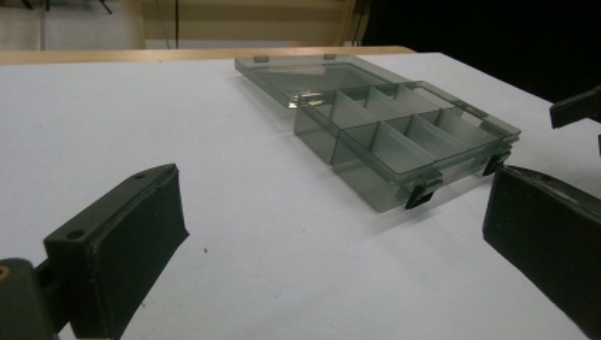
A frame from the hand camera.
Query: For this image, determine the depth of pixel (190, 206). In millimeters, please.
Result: Approx. 211 millimeters
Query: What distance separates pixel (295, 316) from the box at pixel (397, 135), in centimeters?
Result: Approx. 16.9 centimeters
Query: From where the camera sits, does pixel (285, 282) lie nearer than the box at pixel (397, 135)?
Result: Yes
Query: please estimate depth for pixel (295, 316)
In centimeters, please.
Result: Approx. 16.4 centimeters
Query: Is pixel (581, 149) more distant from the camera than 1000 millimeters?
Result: No
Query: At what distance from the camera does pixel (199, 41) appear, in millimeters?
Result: Approx. 1488 millimeters
